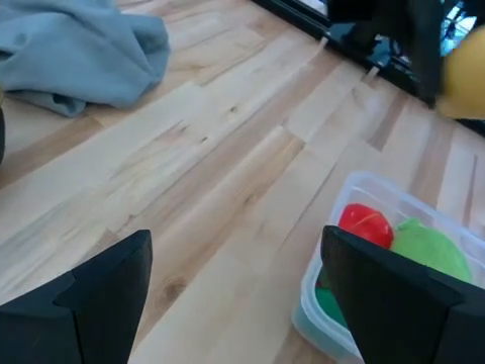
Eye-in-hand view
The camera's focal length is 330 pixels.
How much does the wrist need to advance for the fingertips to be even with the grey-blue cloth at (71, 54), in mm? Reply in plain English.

Counting only the direction the gripper points, the grey-blue cloth at (71, 54) is ahead of the jaw tips by 266 millimetres.

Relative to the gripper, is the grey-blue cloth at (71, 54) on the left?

yes

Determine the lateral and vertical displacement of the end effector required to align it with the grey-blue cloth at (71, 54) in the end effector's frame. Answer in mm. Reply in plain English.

To center the grey-blue cloth at (71, 54) on the tool axis, the gripper moves 150 millimetres left and 68 millimetres up.

